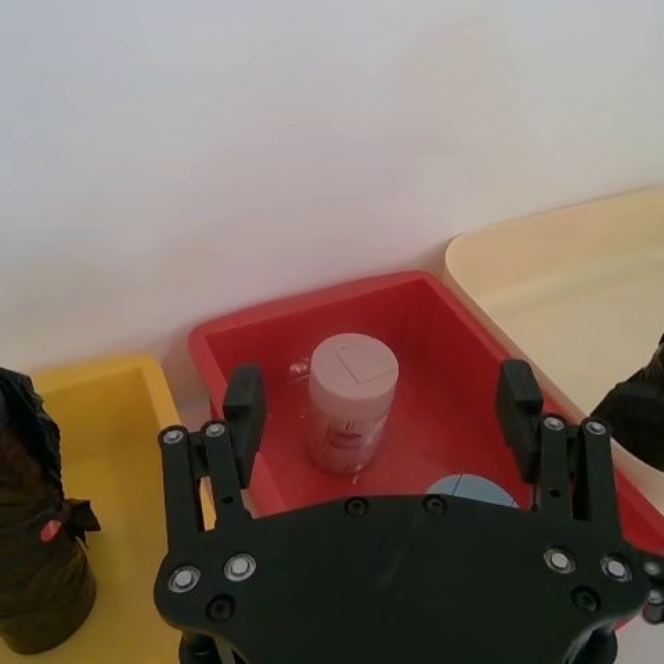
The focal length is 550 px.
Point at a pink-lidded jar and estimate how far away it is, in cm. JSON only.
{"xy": [353, 401], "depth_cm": 29.5}
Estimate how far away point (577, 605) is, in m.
0.090
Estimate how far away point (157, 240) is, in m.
0.293
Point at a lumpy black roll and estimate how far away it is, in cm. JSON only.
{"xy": [0, 512], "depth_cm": 18.2}
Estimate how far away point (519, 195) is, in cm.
43.7
